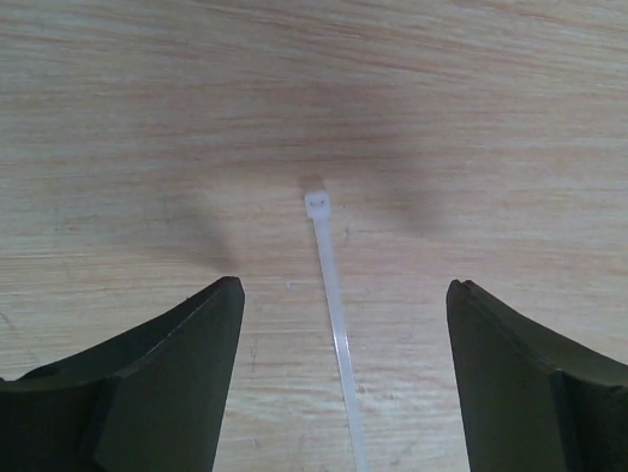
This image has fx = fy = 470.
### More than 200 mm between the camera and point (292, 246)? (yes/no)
No

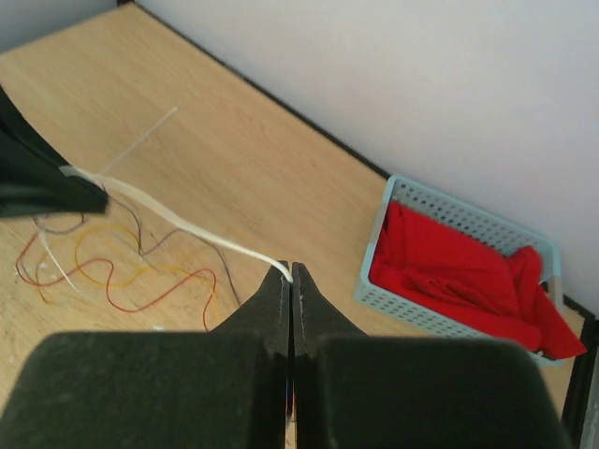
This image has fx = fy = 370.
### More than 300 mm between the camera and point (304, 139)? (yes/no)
Yes

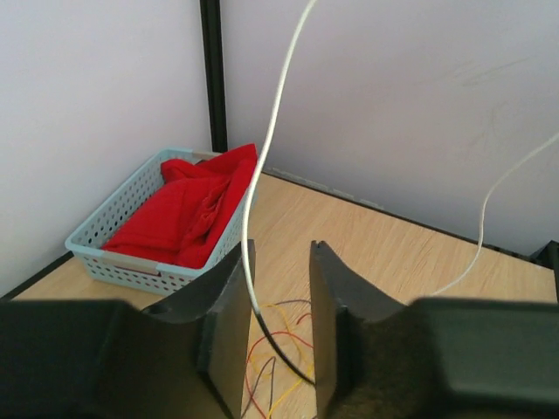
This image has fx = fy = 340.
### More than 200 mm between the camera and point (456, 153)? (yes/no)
Yes

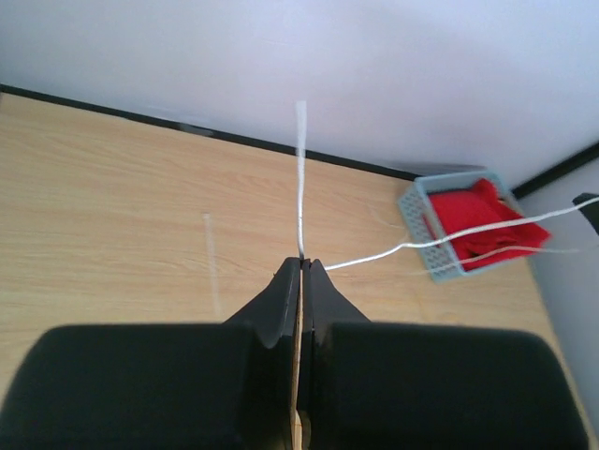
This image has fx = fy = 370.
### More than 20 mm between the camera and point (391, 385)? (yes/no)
Yes

